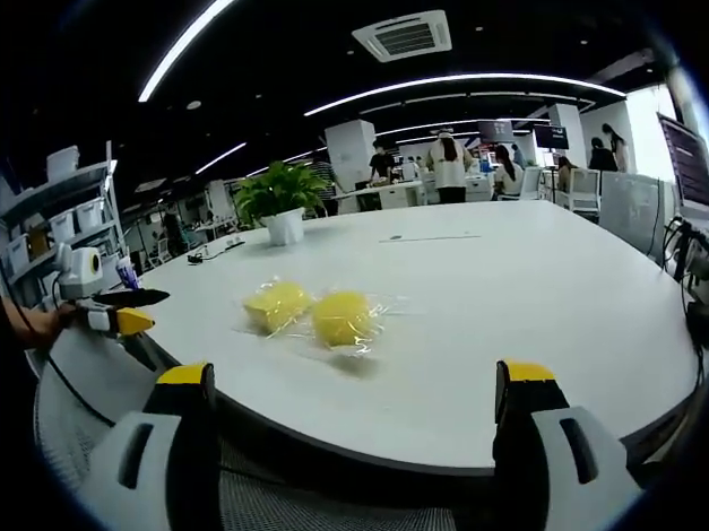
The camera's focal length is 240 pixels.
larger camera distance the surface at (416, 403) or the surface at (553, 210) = the surface at (553, 210)
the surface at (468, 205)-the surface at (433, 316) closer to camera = the surface at (433, 316)
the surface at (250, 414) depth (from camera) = 20 centimeters
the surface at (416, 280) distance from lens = 42 centimeters
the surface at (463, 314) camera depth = 29 centimeters
